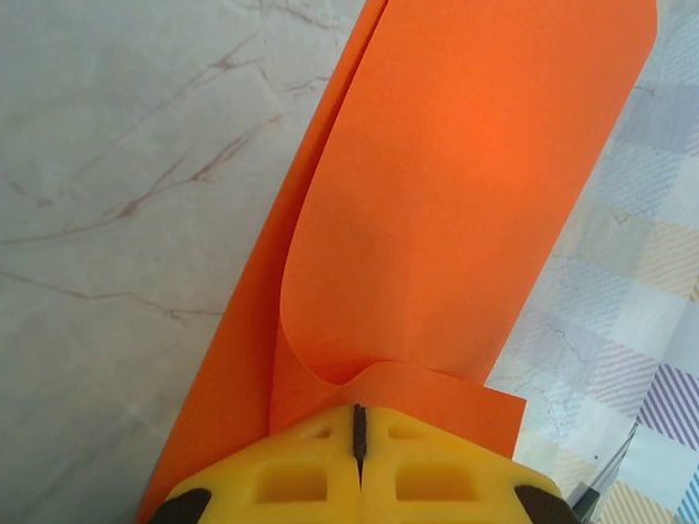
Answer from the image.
### camera to point column 537, row 32 distance pls
Report lengths in millimeters. Format: JSON
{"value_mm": 95}

### From the camera's point of view, is point column 559, row 91 or point column 70, row 433 farther away? Format: JSON
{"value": "point column 559, row 91"}

### distance point column 438, row 48 and point column 70, row 433
Report lengths in millimeters. Format: JSON
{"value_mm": 73}

### Estimate, in the real 3D scene, the distance from point column 537, row 32 to point column 559, row 91. Report lengths in millimeters. Format: JSON
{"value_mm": 20}

### Which is further off, point column 438, row 48 or point column 624, row 15? Format: JSON
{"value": "point column 624, row 15"}

